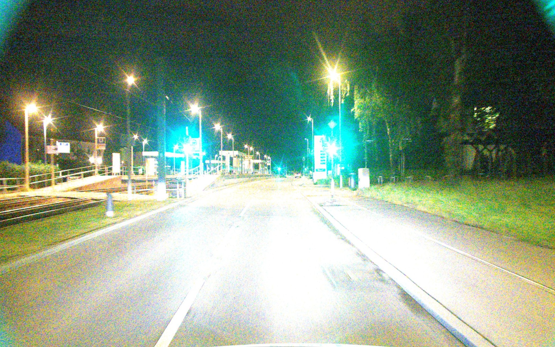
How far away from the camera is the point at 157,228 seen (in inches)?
449

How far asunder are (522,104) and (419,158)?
31.5 metres

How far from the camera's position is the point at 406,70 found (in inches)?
1274

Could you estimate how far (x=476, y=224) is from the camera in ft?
37.3

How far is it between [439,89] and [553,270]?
68.7ft

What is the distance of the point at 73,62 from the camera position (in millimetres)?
19632

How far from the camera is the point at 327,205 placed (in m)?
18.2

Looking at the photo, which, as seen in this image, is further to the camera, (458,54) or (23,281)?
(458,54)

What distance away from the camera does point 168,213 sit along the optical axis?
15.1m

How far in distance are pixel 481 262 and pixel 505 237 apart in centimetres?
268

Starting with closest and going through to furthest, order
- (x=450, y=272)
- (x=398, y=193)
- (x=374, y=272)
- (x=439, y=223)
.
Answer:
1. (x=450, y=272)
2. (x=374, y=272)
3. (x=439, y=223)
4. (x=398, y=193)

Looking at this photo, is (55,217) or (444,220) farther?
(55,217)

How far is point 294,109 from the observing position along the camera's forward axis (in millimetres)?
49586

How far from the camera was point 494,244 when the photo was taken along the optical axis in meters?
8.70

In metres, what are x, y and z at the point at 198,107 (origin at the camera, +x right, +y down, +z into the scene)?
(-5.15, -4.11, 30.53)

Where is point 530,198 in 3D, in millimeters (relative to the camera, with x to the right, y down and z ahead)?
(5923, 562, 10900)

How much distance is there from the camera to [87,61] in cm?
1979

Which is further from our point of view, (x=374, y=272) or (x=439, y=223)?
(x=439, y=223)

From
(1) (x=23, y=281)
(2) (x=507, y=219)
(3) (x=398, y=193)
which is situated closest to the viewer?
(1) (x=23, y=281)

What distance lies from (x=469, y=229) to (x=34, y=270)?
8.73 metres

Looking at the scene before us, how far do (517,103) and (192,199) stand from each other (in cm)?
1549

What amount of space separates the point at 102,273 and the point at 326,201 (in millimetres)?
14413

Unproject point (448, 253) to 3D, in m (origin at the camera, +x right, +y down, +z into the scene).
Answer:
(2.91, 1.29, 7.93)
